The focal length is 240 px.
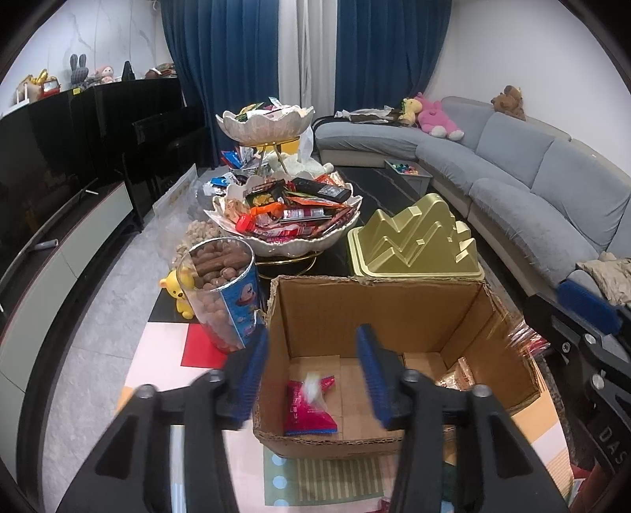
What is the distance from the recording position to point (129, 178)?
45.94 inches

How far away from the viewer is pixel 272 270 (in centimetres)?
45.3

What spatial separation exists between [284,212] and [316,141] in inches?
60.83

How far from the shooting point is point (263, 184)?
49.6cm

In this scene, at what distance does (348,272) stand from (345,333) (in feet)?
0.620

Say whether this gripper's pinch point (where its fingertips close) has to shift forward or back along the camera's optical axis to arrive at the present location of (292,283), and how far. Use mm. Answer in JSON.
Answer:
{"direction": "forward", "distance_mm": 97}

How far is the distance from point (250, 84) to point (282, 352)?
2453mm

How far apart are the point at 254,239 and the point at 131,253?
4.359 ft

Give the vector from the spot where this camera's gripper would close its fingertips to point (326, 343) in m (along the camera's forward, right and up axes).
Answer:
(0.161, 0.017, -0.058)

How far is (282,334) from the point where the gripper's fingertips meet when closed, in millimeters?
127

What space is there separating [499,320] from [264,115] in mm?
437

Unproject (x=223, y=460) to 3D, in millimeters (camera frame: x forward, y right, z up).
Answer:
(46, -23, -50)

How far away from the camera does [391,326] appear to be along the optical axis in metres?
0.267

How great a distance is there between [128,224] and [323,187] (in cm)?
143.5

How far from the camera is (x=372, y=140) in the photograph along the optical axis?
1537 mm

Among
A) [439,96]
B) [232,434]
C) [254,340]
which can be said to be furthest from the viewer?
[439,96]

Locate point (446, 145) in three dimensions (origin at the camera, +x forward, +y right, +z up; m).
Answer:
(1.451, 1.005, 0.922)

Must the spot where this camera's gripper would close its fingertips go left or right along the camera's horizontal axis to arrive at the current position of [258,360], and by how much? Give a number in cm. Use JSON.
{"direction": "left", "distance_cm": 2.2}

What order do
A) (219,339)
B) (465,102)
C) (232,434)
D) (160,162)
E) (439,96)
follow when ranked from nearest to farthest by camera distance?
(232,434)
(219,339)
(160,162)
(465,102)
(439,96)

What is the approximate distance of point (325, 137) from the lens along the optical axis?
157.9 cm

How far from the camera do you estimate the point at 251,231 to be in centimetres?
38.0

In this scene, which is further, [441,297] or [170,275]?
[170,275]

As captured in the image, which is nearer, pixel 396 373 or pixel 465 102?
pixel 396 373

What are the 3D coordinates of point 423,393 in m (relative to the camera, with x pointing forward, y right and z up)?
(0.064, 0.035, -0.040)

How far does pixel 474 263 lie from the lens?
293 millimetres

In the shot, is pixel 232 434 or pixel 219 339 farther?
pixel 219 339

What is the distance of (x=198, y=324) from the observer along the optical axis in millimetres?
361
